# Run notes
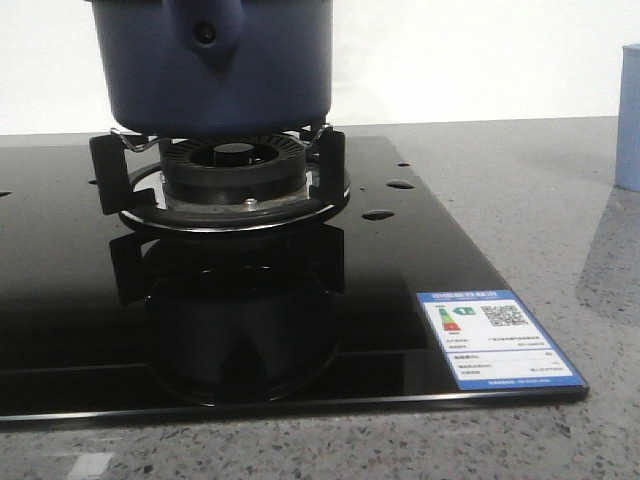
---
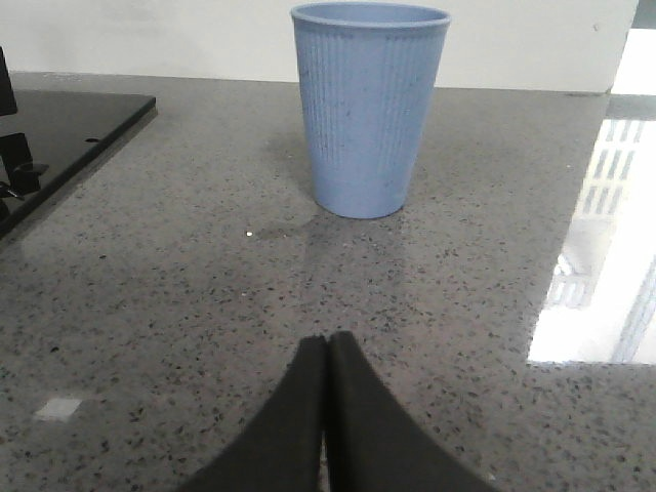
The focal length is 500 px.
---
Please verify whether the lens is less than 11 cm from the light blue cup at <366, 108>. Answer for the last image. No
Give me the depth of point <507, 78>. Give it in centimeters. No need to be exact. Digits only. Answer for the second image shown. 53
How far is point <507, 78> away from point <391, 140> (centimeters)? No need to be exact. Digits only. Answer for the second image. 34
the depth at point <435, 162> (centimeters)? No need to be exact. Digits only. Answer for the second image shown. 37
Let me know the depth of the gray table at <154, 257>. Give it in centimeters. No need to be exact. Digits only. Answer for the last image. 25
